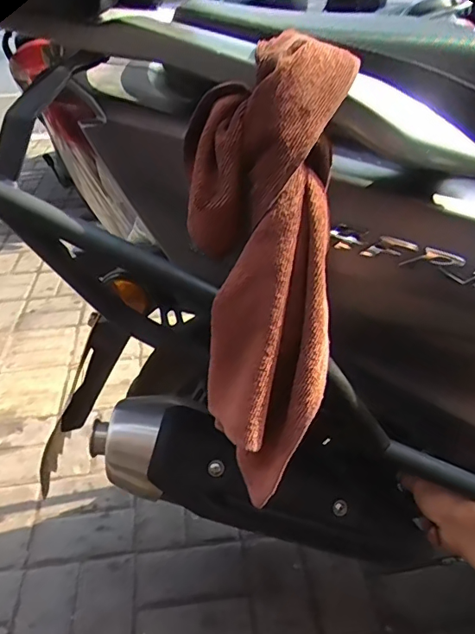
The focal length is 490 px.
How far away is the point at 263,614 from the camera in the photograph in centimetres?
82.7

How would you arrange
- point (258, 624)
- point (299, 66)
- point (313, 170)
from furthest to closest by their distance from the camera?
point (258, 624), point (313, 170), point (299, 66)

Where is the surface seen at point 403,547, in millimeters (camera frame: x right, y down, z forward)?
(204, 283, 607)

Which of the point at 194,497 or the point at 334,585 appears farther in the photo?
the point at 334,585

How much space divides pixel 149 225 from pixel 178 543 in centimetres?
69.9

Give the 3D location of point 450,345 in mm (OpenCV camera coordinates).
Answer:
(189, 25, 439)

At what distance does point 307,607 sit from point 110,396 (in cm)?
73.9

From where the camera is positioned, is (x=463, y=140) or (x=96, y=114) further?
(x=96, y=114)

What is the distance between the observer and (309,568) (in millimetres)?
878

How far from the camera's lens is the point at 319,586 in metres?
0.861

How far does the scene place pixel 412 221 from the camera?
0.417 metres

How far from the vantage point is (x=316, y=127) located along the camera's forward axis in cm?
33.5

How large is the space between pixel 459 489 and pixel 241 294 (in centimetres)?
29.5

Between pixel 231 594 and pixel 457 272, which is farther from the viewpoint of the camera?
pixel 231 594

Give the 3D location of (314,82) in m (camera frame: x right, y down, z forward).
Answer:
(0.052, -0.157, 0.331)

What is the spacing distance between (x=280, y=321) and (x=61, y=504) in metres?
0.872

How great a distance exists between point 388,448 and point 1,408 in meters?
1.149

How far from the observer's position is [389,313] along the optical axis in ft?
1.427

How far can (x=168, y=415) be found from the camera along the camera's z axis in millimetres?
575

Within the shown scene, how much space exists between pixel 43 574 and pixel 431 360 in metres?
0.814

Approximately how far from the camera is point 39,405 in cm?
129.5

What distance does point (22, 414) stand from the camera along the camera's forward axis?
4.180 ft

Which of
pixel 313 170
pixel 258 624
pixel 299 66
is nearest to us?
pixel 299 66
